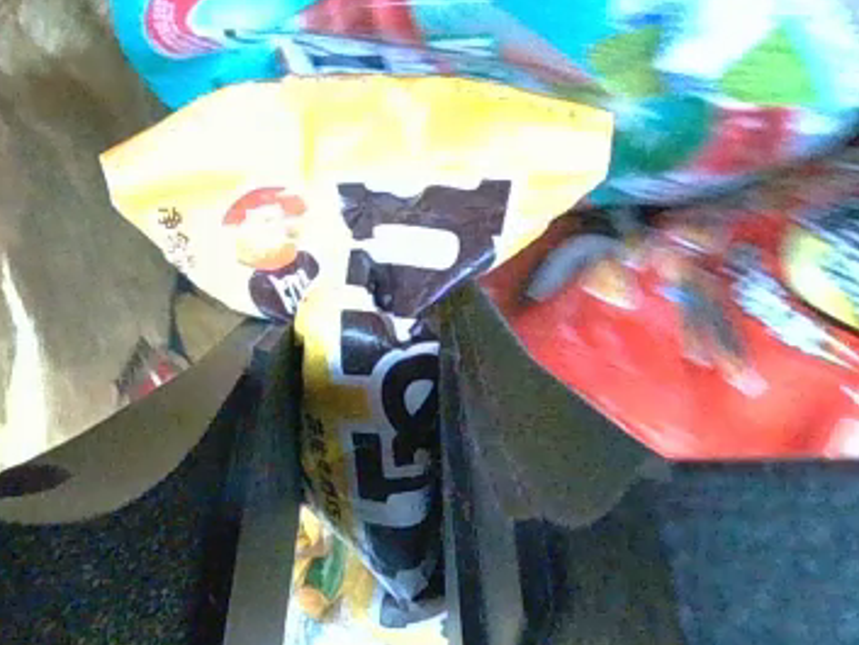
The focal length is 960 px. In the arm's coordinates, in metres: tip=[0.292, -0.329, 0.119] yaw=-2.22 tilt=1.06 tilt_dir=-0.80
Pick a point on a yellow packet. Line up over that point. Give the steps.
Yellow packet: pixel (366, 210)
Spot straight below the gripper: (374, 301)
Gap right in the picture ~ -0.009 m
Gap up in the picture ~ 0.010 m
Picture right, in the arm's axes = (cos(yaw), sin(yaw)) = (cos(-2.22), sin(-2.22)) = (-0.605, -0.797)
Picture up, in the arm's axes = (-sin(yaw), cos(yaw)) = (0.797, -0.605)
Move = gap right * picture right + gap up * picture up = -0.009 * (-0.605, -0.797) + 0.010 * (0.797, -0.605) = (0.013, 0.001) m
Goal = tip + move = (0.292, -0.329) + (0.013, 0.001) = (0.305, -0.328) m
Distance to move = sqrt(0.013**2 + 0.001**2) = 0.013 m
Lined up before moving (within 0.02 m)? 0.013 < 0.02, so yes
